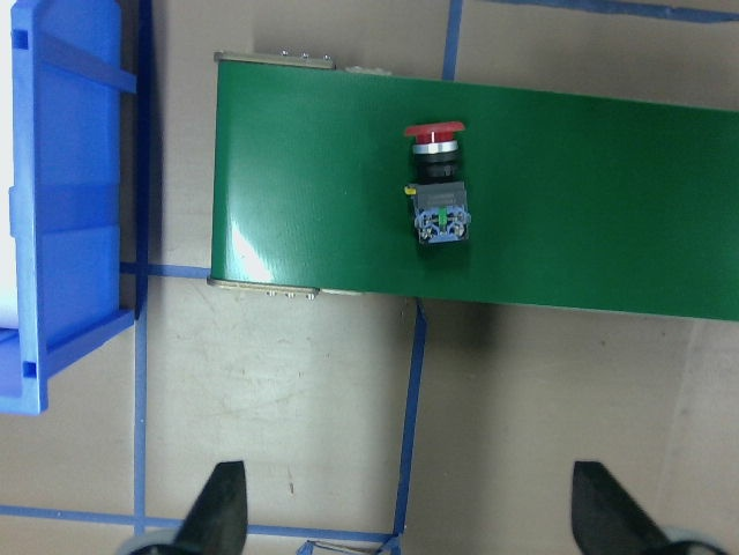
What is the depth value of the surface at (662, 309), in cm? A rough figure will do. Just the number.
39
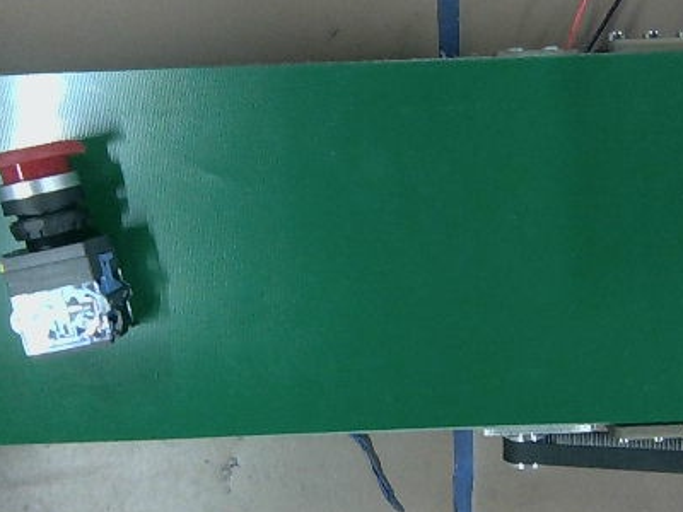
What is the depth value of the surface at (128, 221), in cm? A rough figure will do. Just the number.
33
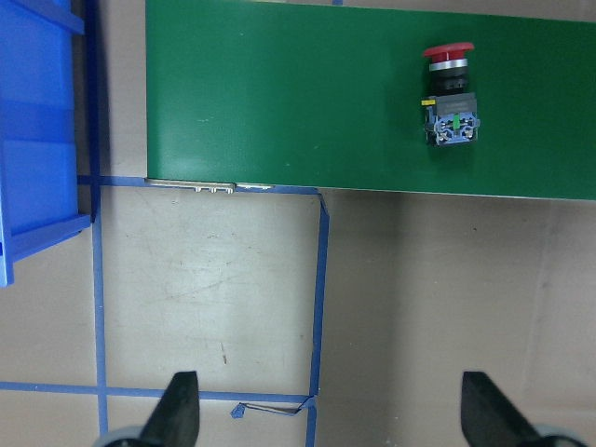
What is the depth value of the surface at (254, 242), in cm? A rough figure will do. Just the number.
46
